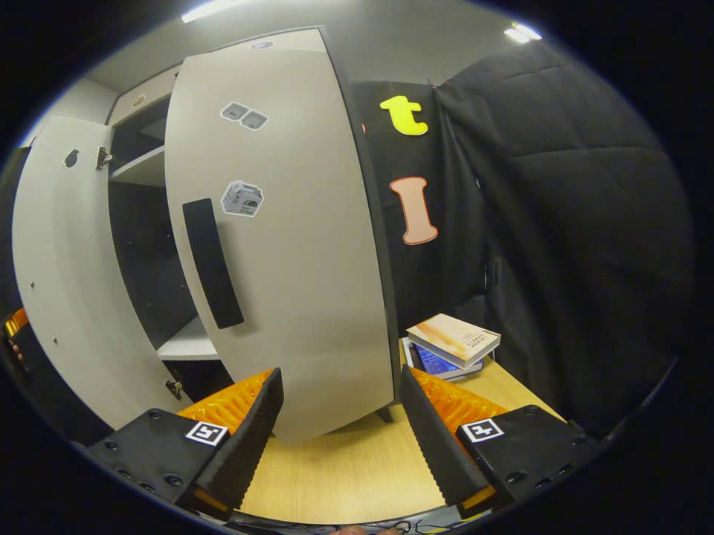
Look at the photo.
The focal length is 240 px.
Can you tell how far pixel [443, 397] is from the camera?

Estimated at 3.9 in.

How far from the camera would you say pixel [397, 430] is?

It's 16.4 in away.

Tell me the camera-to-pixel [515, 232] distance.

That's 30.7 in.

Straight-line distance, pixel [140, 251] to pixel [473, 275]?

~46.6 in

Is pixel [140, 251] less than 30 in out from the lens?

yes

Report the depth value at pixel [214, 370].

It's roughly 20.7 in from the lens.

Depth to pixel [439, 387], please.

4.3 in.

